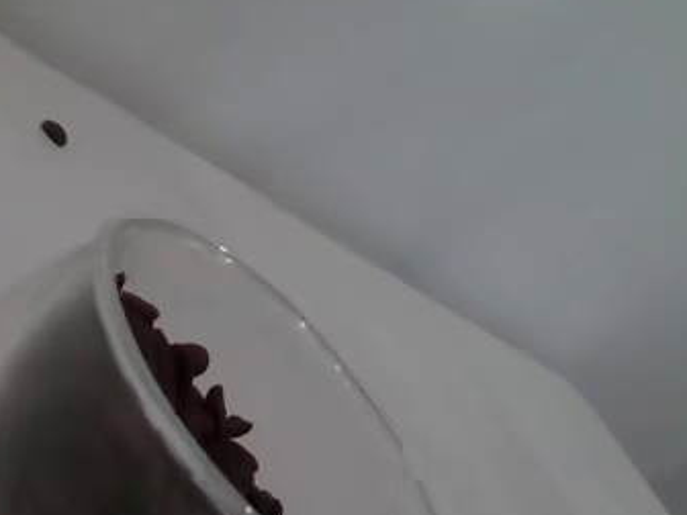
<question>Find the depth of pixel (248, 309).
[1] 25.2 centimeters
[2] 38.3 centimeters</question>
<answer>1</answer>
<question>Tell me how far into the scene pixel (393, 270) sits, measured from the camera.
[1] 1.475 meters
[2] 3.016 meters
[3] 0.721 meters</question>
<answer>3</answer>
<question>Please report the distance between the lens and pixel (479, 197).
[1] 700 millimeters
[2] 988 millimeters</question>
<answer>1</answer>
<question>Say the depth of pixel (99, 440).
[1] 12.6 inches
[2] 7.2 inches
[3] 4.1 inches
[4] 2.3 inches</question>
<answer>2</answer>
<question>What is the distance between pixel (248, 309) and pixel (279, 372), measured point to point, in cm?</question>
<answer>1.5 centimeters</answer>
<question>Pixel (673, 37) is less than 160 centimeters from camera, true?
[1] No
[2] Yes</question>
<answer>2</answer>
